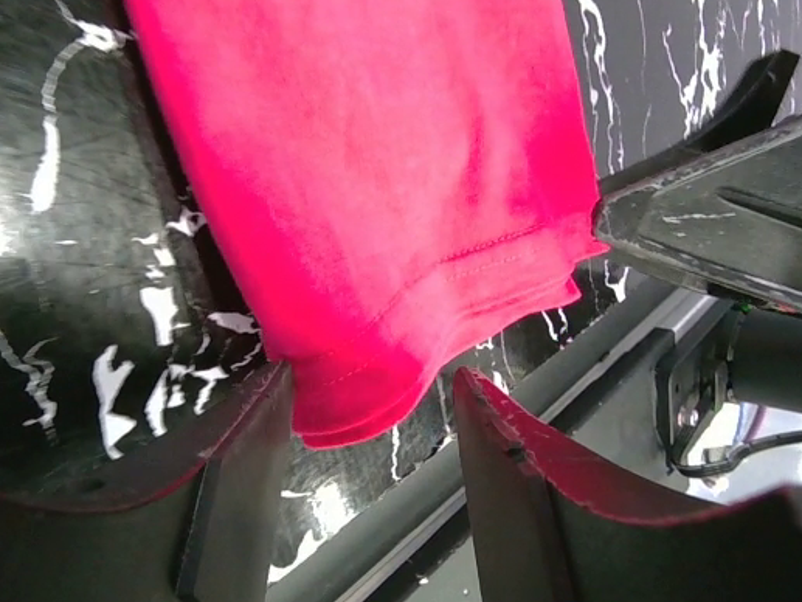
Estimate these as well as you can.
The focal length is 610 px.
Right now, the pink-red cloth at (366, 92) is 7.5 centimetres from the gripper tips.
